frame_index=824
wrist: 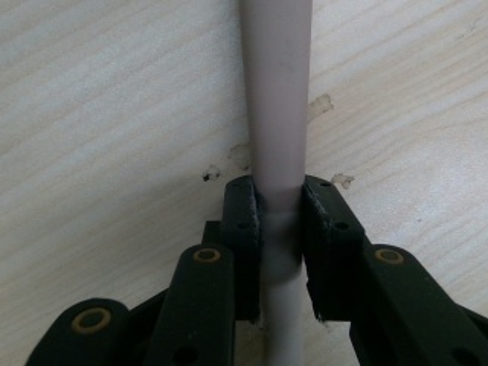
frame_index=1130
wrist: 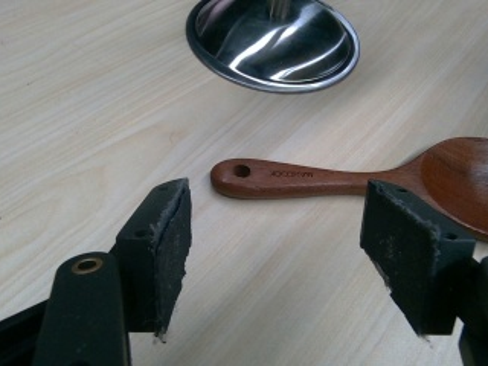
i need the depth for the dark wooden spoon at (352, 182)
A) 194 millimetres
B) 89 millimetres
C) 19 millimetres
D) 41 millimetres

A)

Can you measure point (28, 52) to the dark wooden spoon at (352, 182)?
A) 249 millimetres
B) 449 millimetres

A)

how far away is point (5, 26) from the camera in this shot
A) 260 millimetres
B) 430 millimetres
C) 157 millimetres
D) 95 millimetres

A)

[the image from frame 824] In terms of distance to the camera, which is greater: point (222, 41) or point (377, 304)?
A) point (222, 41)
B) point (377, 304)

A)

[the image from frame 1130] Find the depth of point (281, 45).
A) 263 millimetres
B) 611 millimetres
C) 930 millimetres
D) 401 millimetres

A)

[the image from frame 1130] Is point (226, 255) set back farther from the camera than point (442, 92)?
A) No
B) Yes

A)

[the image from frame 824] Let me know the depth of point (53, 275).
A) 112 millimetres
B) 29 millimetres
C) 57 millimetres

A)

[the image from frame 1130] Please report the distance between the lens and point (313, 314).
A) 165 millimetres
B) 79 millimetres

A)

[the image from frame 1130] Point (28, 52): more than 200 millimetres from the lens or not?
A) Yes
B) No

A)

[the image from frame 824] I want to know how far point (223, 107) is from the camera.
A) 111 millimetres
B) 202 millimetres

A)

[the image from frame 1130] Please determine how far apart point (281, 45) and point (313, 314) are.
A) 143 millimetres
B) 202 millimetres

B)

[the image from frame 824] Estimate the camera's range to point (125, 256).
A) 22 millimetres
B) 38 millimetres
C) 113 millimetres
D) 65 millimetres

C)

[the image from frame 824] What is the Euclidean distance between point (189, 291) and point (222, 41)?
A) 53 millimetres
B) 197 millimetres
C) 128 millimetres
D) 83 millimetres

D)

